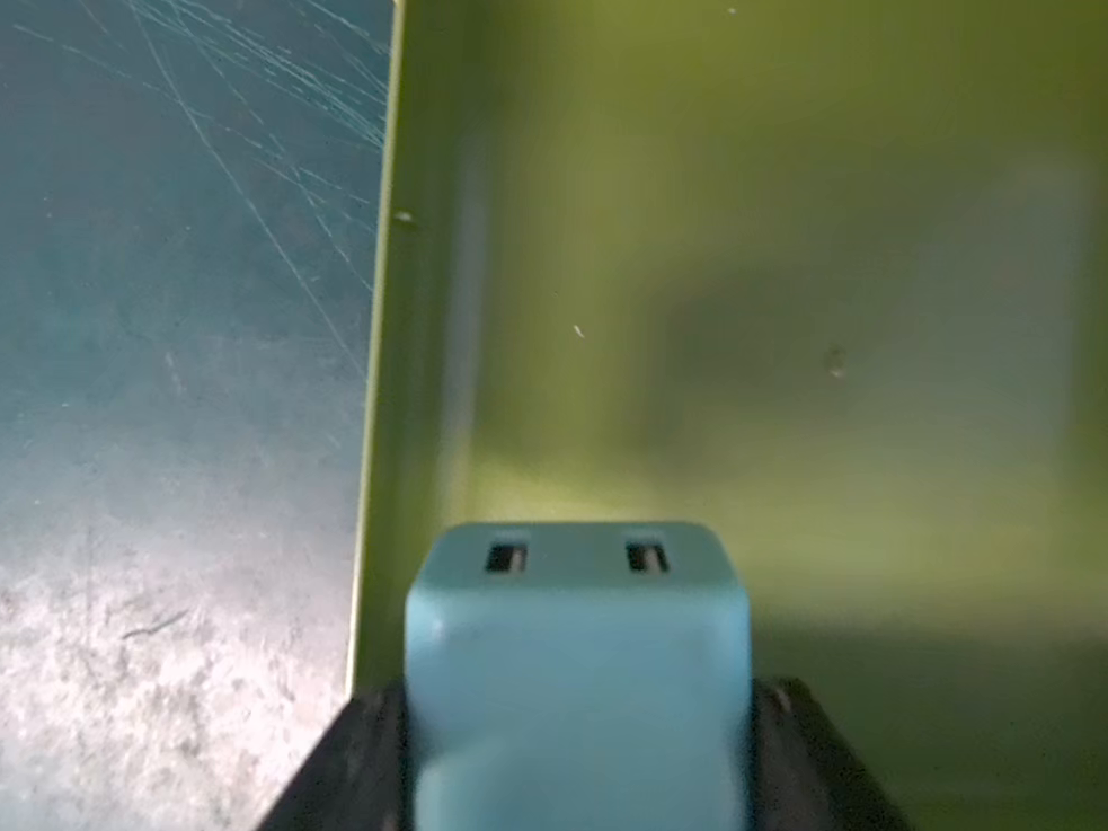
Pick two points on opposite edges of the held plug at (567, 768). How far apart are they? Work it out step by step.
Physical size ≈ 3.7 cm
Edges: (410, 769), (748, 768)
Size in the image = sqrt((748 - 410)^2 + (769 - 768)^2) = 338 px
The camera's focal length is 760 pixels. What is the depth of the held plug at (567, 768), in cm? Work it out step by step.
Depth = focal length * physical size / size in the image = 760 * 3.7 / 338 = 8.3 cm
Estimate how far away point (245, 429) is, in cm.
16.8
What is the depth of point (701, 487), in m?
0.167
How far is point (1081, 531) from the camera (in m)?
0.173
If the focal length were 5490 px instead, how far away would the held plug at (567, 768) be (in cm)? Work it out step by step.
Depth = focal length * physical size / size in the image = 5490 * 3.7 / 338 = 60.1 cm
